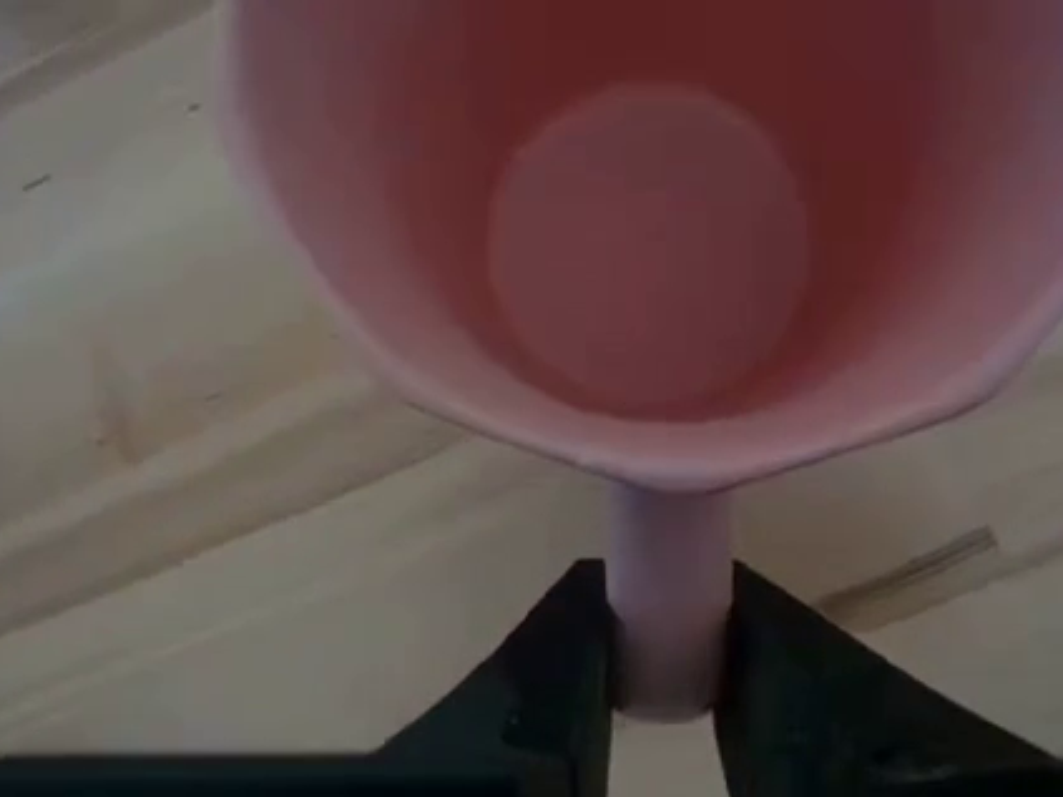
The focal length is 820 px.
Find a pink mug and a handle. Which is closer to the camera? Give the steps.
Pink mug: at (699, 235), depth ≈ 12.8 cm
Handle: at (672, 526), depth ≈ 8.8 cm
Depths: 8.8 < 12.8
Answer: handle
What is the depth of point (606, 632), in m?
0.09
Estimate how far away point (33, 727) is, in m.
0.18
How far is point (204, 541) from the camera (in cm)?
17.9
